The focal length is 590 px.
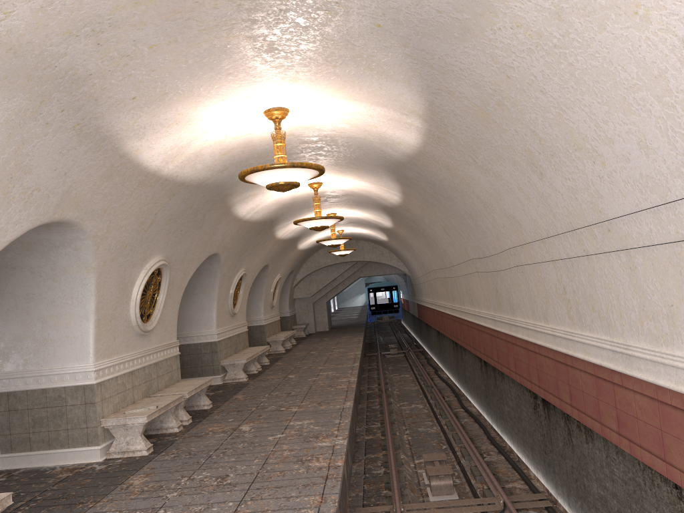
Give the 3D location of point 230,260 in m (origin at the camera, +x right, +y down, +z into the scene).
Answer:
(-2.55, 0.08, 13.51)

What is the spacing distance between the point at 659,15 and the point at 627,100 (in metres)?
0.71

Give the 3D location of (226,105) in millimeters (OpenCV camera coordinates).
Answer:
(-1254, -1630, 6412)

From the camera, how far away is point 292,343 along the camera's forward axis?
2240cm

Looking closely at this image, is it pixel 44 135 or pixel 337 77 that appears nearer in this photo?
pixel 44 135

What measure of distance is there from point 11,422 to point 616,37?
7.91 m

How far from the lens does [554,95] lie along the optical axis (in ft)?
12.8

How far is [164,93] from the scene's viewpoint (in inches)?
220

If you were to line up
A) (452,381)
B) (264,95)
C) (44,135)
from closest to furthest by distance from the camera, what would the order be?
(44,135) < (264,95) < (452,381)

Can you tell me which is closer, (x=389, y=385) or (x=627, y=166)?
(x=627, y=166)

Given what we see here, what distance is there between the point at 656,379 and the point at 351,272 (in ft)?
77.1

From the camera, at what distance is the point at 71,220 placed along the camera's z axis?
20.6 feet

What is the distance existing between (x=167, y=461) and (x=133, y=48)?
4.84 meters

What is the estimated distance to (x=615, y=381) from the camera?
4997 mm

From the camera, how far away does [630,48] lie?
2.93m

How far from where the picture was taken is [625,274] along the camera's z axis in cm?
442

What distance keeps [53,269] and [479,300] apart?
7028 mm

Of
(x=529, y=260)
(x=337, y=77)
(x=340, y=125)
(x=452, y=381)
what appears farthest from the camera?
(x=452, y=381)

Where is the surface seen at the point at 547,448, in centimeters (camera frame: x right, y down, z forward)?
(267, 250, 770)

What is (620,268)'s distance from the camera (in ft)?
14.7

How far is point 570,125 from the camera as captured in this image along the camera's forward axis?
4.03 metres

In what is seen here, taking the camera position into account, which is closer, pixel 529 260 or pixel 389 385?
pixel 529 260

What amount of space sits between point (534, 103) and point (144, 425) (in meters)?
6.14
